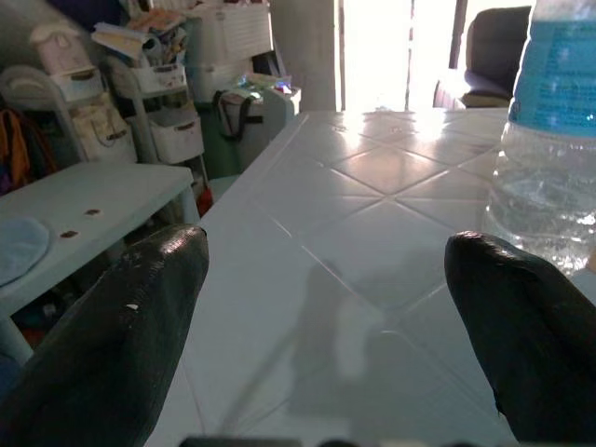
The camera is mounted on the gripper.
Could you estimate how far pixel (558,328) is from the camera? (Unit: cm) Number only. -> 6.2
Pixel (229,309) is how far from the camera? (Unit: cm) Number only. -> 22.4
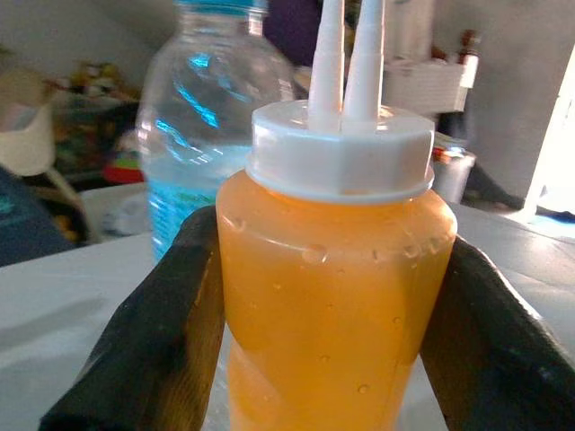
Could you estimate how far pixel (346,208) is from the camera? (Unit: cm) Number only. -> 6.2
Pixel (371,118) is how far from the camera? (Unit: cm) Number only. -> 6.2
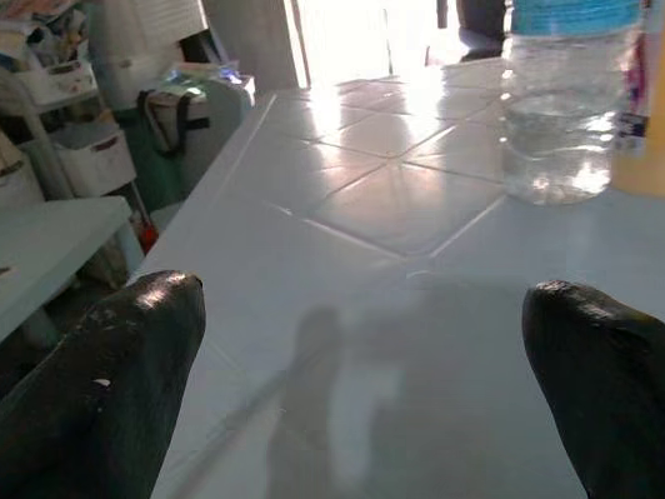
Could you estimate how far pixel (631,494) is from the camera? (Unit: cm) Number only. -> 6.7
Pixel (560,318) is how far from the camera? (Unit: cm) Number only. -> 8.4
